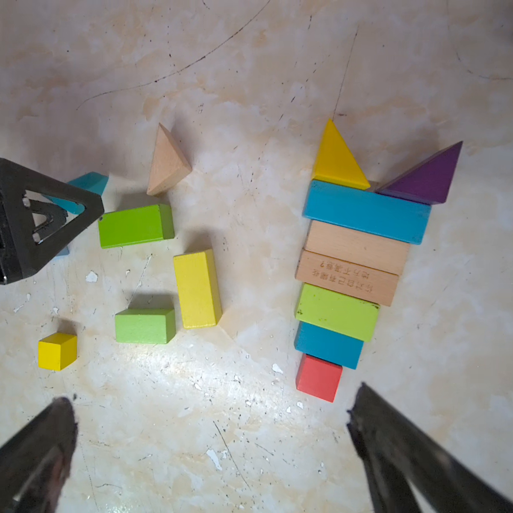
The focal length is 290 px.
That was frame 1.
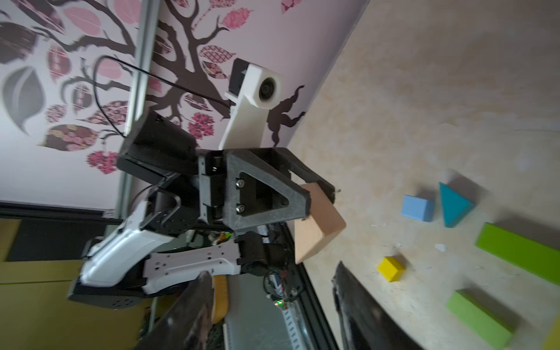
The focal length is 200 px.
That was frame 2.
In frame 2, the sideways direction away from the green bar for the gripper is left.
